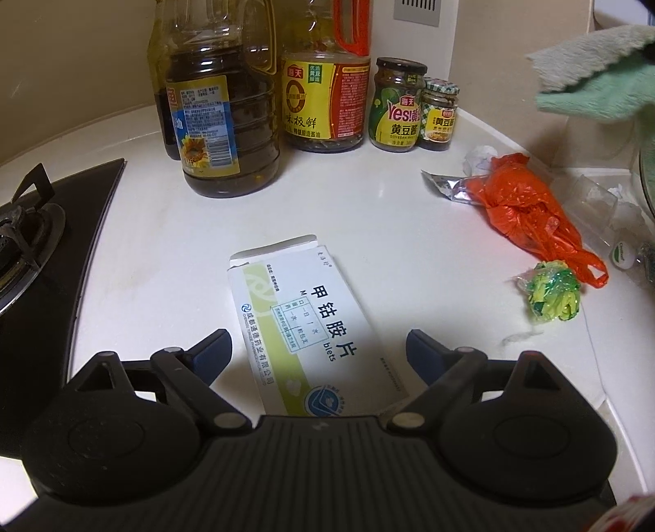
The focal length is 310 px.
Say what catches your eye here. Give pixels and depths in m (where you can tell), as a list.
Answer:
- foil wrapper (448, 186): 0.300 m
- crinkled green-yellow wrapper ball (550, 296): 0.184 m
- knotted orange plastic bag (519, 204): 0.234 m
- smooth white counter (163, 253): 0.243 m
- flat white-and-green cardboard medicine box (305, 327)

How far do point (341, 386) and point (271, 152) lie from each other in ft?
0.776

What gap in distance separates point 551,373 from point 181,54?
314 millimetres

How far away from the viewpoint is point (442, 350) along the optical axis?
0.338 ft

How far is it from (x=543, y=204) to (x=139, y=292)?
1.166 ft

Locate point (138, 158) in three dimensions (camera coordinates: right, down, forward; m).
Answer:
(-0.263, -0.146, 0.374)

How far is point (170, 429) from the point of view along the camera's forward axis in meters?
0.054

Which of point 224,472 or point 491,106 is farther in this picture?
point 491,106

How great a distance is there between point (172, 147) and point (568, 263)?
47.6 centimetres

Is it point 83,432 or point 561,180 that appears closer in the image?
point 83,432

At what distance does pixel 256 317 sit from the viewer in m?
0.176

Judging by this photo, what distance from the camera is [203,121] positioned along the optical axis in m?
0.236

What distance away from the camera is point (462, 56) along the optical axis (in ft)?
1.141

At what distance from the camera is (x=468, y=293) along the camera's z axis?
218 millimetres

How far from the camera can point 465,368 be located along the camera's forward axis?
82mm

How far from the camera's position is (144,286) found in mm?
216

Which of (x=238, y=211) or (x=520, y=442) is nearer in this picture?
(x=520, y=442)

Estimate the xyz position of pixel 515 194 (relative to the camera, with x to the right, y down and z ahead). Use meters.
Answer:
(0.181, -0.060, 0.235)
